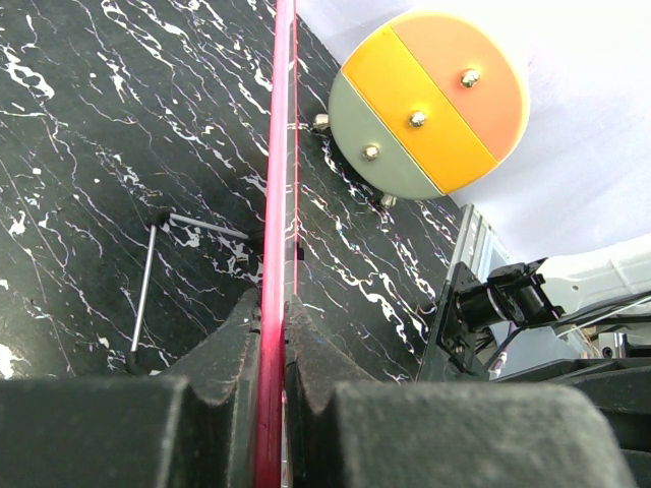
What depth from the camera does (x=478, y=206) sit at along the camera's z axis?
0.923 meters

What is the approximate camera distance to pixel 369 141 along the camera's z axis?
0.616m

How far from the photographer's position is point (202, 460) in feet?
0.148

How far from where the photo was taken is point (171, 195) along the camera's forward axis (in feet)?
1.389

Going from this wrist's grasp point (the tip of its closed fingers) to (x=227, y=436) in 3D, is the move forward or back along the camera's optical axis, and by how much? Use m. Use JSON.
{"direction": "back", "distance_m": 0.102}

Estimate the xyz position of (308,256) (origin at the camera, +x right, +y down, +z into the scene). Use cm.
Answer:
(-2.1, 1.5, 52.4)

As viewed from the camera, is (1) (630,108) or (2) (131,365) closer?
(2) (131,365)

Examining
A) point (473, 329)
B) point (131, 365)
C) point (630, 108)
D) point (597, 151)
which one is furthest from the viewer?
point (597, 151)

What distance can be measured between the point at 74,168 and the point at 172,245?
0.108 meters

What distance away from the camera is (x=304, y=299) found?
1.601 feet

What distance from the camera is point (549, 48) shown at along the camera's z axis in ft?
2.387

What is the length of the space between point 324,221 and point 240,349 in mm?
490

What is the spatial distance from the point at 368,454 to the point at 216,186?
0.465 m

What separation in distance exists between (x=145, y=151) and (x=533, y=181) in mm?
711

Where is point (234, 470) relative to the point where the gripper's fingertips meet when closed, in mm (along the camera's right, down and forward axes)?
(6, 12, -89)

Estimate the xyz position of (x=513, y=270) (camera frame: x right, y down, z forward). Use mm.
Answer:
(251, 37, 621)

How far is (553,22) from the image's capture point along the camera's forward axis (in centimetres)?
70.7

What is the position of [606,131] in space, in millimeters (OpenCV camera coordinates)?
(459, -185, 770)

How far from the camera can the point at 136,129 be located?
1.407 feet

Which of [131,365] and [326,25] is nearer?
[131,365]

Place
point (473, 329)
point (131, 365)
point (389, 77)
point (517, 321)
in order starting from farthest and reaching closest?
point (473, 329)
point (517, 321)
point (389, 77)
point (131, 365)

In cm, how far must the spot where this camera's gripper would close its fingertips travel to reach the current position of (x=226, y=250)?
30.5

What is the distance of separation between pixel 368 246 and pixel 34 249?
1.369 feet

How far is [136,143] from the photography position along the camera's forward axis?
1.382ft

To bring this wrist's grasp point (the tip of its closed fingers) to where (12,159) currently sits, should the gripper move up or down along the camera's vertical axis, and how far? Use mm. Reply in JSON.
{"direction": "up", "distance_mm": 89}

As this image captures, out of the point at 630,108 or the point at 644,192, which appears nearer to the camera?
the point at 630,108

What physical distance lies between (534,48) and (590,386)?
695 mm
